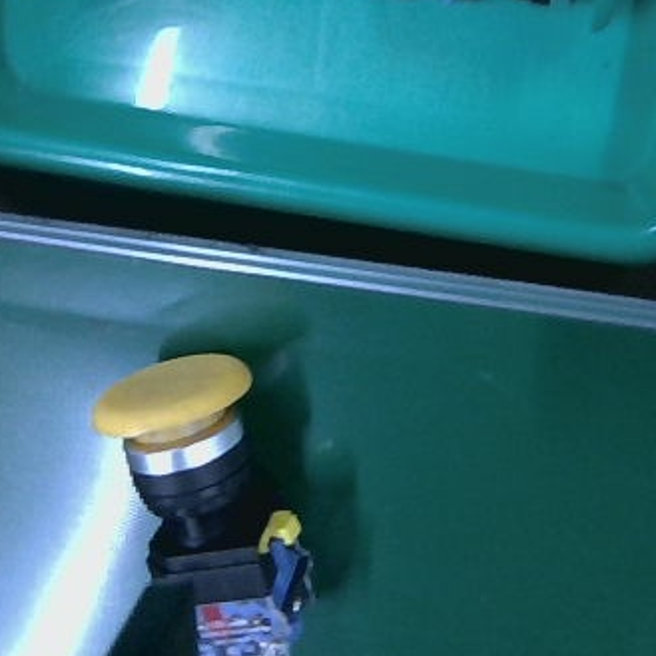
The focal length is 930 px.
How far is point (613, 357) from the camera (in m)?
0.23
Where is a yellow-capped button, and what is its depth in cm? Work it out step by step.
Location: (168, 401)
Edge pixels: (94, 426), (249, 375)
Size in pixels = √((249 - 94)² + (426 - 375)²) = 163 px
Actual size ≈ 3.8 cm
Distance = focal length × actual size / size in pixels = 930 × 3.8 / 163 = 21.7 cm
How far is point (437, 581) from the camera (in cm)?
24.4
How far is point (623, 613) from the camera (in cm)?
23.9
